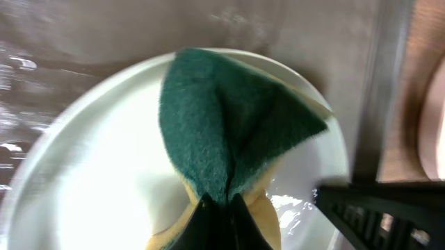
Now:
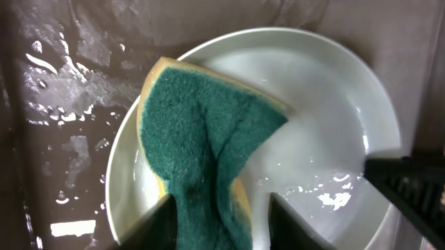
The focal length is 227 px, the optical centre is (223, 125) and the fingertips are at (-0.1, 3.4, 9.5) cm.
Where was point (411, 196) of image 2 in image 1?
[355, 224]
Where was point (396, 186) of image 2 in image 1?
[342, 214]
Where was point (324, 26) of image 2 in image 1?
[276, 51]
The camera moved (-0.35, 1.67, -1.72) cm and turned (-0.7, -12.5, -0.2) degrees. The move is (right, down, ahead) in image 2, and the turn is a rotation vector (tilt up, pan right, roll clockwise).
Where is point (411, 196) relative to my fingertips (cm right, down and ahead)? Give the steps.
Match in image 1: (355, 224)
Lens distortion: small
With the camera's turn undone = (355, 224) rotated by (0.7, 12.5, 0.2) degrees = (431, 238)
Disparity in y = 238 - 196 = 42 px
Pixels from centre = 238 - 125 = 113 px
Depth = (focal length * move down - pixels from centre * move ahead) / disparity = (227 * 1.67 - 113 * (-1.72)) / 42 = (379.09 - (-194.36)) / 42 = 573.45 / 42 = 13.7 cm
Right of the camera: about 11.6 cm
Down from the camera: about 4.3 cm
From the fingertips = (right, down, depth) - fingertips = (11.6, 4.3, 13.7) - (-0.1, 3.4, 9.5) = (11.7, 0.9, 4.2) cm
If I closed now, would that point be between the fingertips? no
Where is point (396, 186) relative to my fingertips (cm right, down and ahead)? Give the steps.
Match in image 1: (342, 214)
Lens distortion: small
With the camera's turn undone = (342, 214) rotated by (0.7, 12.5, 0.2) degrees = (413, 225)
Disparity in y = 225 - 186 = 39 px
Pixels from centre = 225 - 125 = 100 px
Depth = (focal length * move down - pixels from centre * move ahead) / disparity = (227 * 1.67 - 100 * (-1.72)) / 39 = (379.09 - (-172)) / 39 = 551.09 / 39 = 14.1 cm
Right of the camera: about 11.0 cm
Down from the camera: about 3.8 cm
From the fingertips = (right, down, depth) - fingertips = (11.0, 3.8, 14.1) - (-0.1, 3.4, 9.5) = (11.1, 0.4, 4.6) cm
If I closed now, would that point be between the fingertips? no
